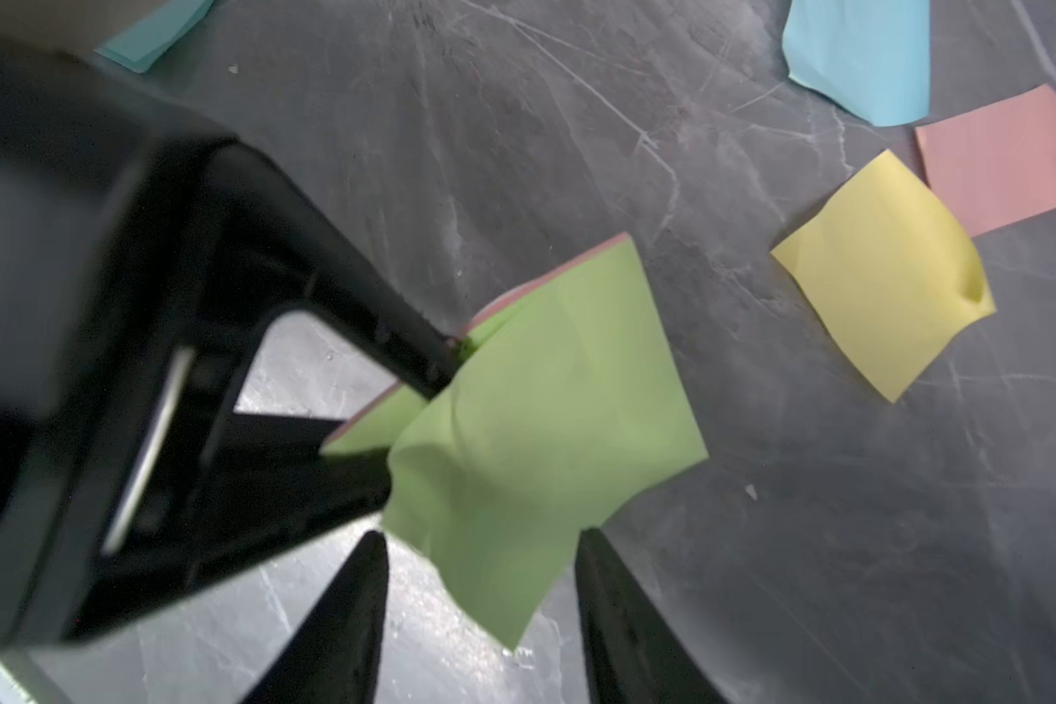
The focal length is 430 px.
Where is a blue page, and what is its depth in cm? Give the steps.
Position in the image: (857, 39)
Edges: (785, 28), (929, 28)
Span in the image = 929 − 785 = 144 px
Physical span ≈ 7.0 cm
Distance from the camera = focal length × physical span ÷ span in the image = 430 × 7.0 ÷ 144 = 20.9 cm
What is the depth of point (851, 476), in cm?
18.0
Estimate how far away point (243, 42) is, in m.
0.205
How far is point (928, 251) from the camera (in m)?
0.185
